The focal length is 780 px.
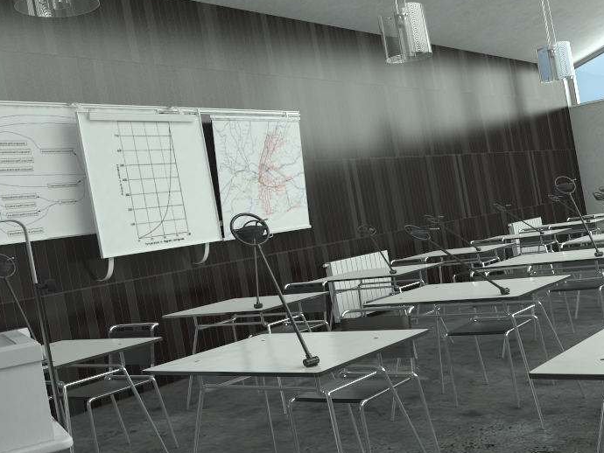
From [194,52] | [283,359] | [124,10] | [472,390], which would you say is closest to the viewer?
[283,359]

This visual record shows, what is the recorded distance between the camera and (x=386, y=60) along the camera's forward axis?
587 cm

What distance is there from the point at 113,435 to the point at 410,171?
219 inches

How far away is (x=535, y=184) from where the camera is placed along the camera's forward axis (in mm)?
12246

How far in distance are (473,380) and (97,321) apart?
2.80 meters

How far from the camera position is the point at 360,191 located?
8.59 metres

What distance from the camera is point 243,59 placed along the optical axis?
748cm

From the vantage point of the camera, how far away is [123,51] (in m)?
6.40

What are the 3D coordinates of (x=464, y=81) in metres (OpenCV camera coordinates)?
(2.30, -2.05, 10.88)

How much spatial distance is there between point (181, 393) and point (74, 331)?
2.95 feet

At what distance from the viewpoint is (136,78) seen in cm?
645

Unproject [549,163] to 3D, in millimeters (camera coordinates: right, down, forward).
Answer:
(4138, -1063, 12798)

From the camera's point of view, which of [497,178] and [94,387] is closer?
[94,387]

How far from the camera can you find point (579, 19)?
11.6 m

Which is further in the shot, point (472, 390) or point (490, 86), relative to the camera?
point (490, 86)

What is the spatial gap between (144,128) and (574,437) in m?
4.04

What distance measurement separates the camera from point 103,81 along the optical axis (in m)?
6.20

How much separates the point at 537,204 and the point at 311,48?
558 cm

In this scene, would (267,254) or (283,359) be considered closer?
(283,359)

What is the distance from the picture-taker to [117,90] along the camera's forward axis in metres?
6.29

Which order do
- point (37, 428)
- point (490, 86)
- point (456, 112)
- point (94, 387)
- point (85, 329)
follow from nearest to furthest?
1. point (37, 428)
2. point (94, 387)
3. point (85, 329)
4. point (456, 112)
5. point (490, 86)

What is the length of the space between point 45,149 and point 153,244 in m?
1.05

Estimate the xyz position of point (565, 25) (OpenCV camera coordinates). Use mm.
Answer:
(4003, -3059, 11627)
